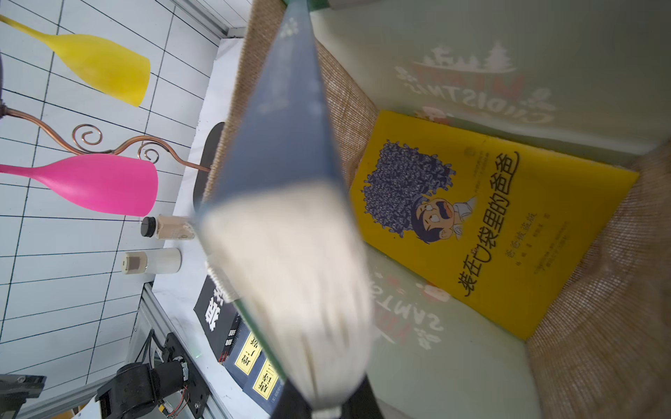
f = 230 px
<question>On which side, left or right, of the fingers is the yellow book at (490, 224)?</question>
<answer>right</answer>
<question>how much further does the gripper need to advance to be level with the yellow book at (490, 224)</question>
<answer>approx. 129 mm</answer>
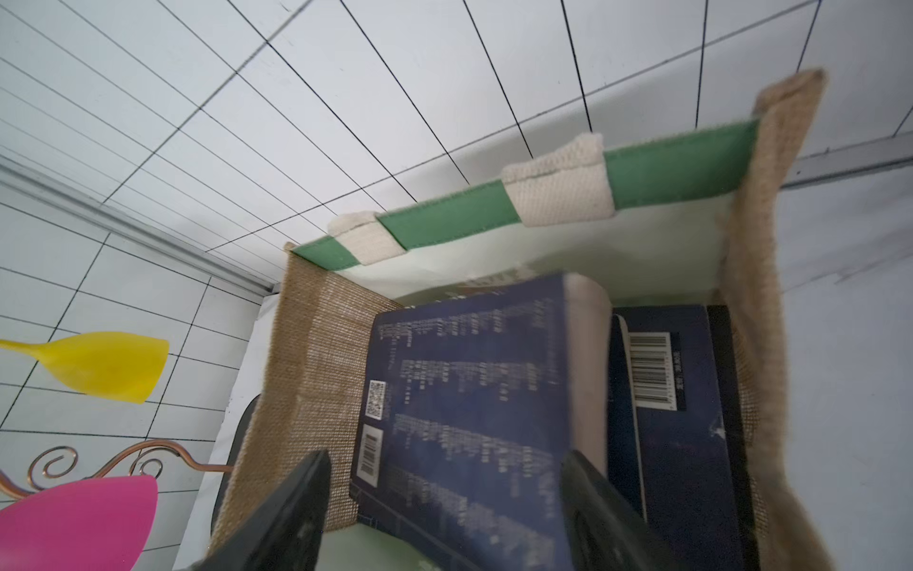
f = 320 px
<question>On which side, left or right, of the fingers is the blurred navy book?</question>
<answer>right</answer>
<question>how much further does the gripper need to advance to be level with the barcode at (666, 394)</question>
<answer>approx. 63 mm</answer>
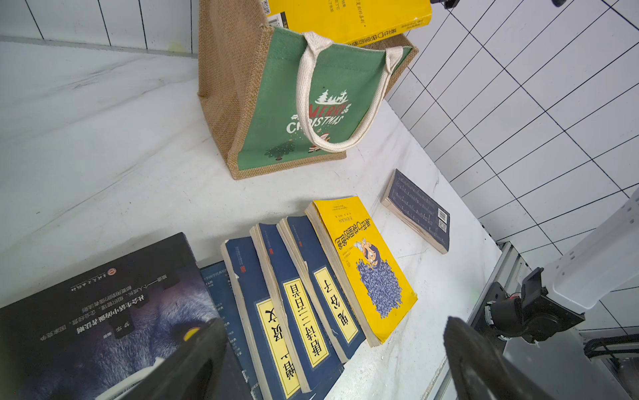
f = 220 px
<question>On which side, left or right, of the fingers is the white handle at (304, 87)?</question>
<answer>left</answer>
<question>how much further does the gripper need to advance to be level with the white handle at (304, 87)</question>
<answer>approx. 201 mm</answer>
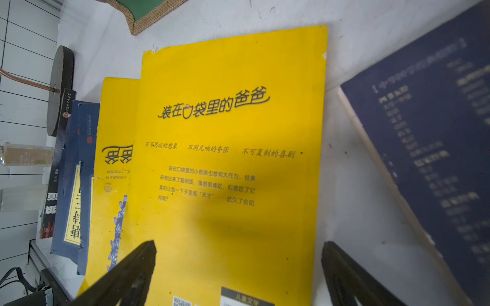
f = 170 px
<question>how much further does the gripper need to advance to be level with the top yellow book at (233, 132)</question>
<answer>approx. 41 mm</answer>
